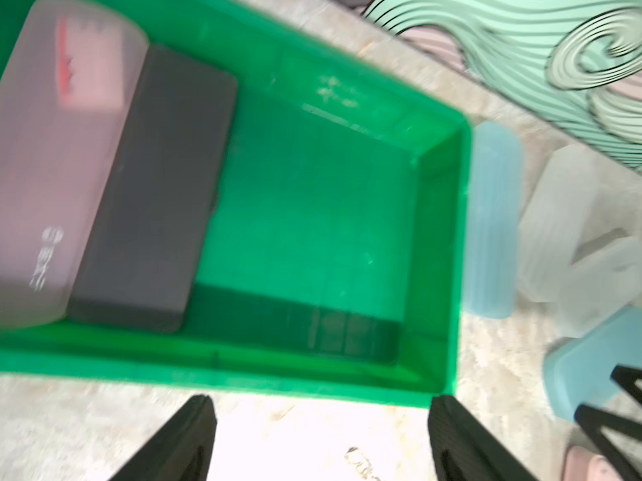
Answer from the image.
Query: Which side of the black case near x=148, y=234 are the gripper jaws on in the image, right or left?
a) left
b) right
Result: b
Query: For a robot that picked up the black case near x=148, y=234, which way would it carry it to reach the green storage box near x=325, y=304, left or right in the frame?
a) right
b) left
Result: a
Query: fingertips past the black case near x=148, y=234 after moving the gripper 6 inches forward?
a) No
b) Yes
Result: b
